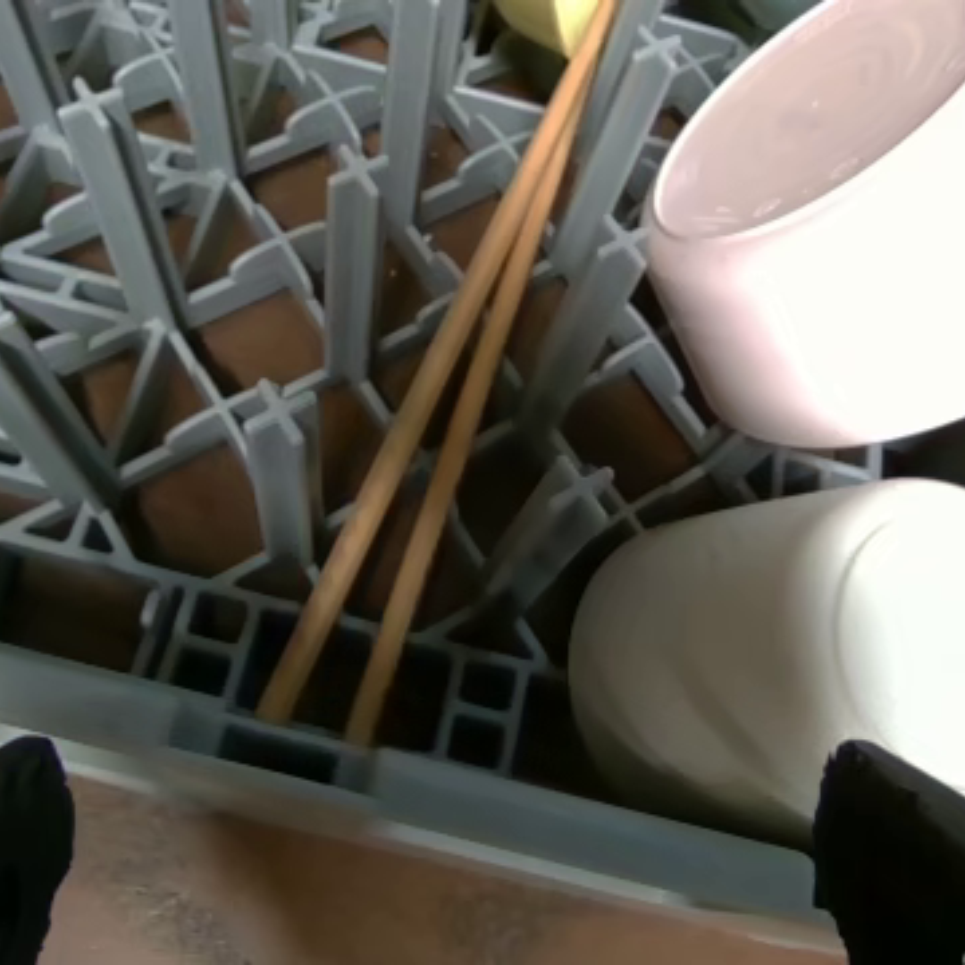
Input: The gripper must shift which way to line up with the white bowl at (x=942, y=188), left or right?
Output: Easy: right.
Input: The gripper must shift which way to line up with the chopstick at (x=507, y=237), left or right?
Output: Easy: right.
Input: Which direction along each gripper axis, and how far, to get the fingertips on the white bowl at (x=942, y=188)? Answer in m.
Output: Move the gripper 0.09 m right, 0.05 m up and 0.09 m forward.
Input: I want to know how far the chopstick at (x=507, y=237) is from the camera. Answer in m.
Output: Around 0.23 m.
